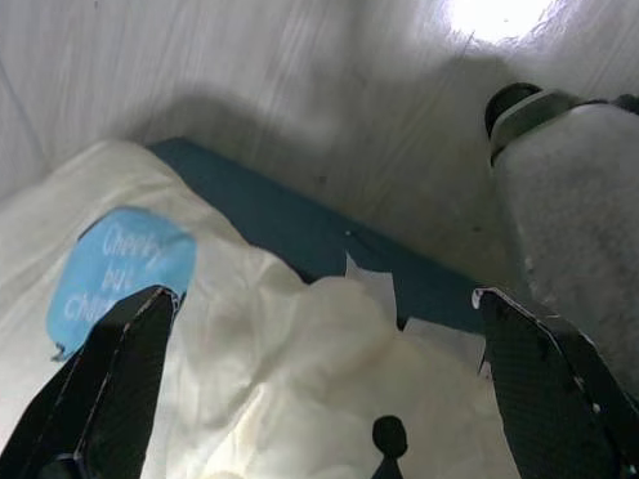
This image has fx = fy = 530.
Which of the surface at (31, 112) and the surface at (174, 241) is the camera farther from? The surface at (31, 112).
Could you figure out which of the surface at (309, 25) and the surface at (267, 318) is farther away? The surface at (309, 25).
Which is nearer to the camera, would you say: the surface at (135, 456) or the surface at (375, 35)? The surface at (135, 456).
